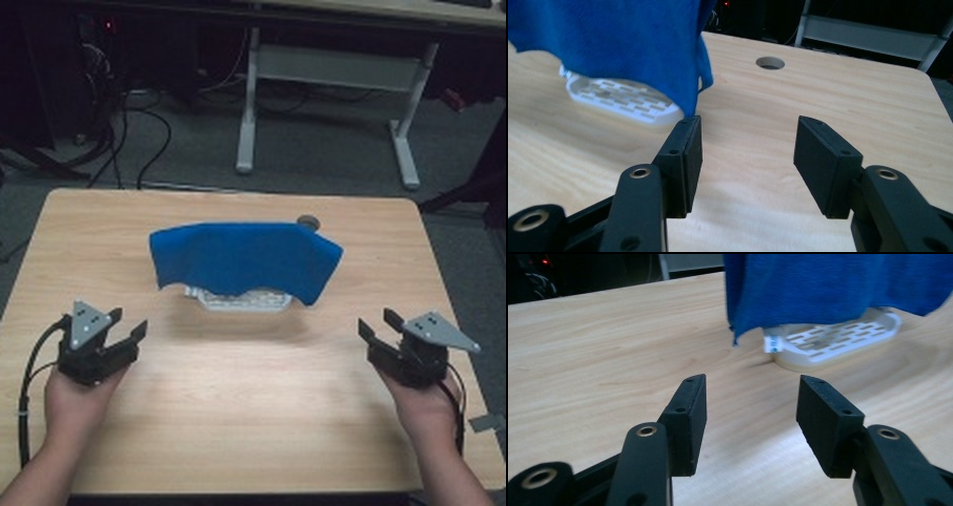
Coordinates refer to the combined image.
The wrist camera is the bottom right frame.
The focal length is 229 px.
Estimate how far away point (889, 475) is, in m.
0.052
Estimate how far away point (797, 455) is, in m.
0.175
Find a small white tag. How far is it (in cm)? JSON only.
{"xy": [772, 343], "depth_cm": 22.6}
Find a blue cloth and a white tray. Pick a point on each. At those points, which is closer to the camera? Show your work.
Blue cloth: pixel (827, 288), depth ≈ 20.3 cm
White tray: pixel (837, 341), depth ≈ 26.1 cm
Comparison: 20.3 < 26.1
Closer to the camera: blue cloth
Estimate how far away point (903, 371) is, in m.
0.244
